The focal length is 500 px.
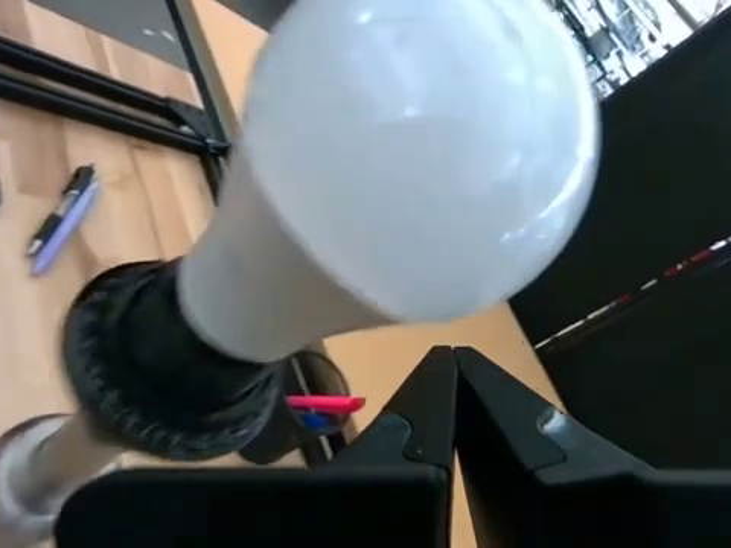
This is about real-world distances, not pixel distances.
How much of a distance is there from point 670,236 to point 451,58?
1.21m

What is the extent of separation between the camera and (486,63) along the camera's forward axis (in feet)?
0.24

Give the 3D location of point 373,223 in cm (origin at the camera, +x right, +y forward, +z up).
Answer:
(0.1, 7.6, 0.8)

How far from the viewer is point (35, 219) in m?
0.49

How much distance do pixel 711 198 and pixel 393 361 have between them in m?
0.83

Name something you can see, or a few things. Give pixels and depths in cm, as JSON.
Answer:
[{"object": "black socket", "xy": [165, 366], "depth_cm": 11.7}]

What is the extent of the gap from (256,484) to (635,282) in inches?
49.14

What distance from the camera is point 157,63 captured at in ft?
2.48

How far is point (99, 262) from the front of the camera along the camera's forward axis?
508 mm

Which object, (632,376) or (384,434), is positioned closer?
(384,434)

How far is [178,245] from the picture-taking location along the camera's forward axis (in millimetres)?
593

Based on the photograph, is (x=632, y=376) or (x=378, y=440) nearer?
(x=378, y=440)

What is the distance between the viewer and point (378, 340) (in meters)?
0.75

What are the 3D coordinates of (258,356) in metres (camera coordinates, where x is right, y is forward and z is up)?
(-0.024, 0.115, -0.019)

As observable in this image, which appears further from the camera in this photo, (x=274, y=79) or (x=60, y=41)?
(x=60, y=41)

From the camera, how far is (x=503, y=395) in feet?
0.25

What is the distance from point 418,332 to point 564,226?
2.584ft

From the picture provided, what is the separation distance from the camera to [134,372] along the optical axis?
0.12 m
